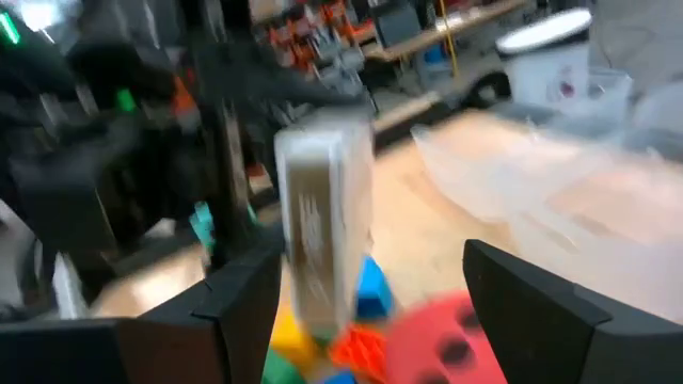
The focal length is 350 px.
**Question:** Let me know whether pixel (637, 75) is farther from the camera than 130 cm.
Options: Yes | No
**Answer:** Yes

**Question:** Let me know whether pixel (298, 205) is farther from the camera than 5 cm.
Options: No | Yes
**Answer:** Yes

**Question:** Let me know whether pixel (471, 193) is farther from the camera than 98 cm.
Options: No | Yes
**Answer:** No

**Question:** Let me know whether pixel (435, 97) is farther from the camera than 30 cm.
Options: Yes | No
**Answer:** Yes

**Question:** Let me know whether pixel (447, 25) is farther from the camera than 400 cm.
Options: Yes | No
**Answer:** No

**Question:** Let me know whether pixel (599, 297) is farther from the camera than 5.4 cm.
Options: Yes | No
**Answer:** Yes

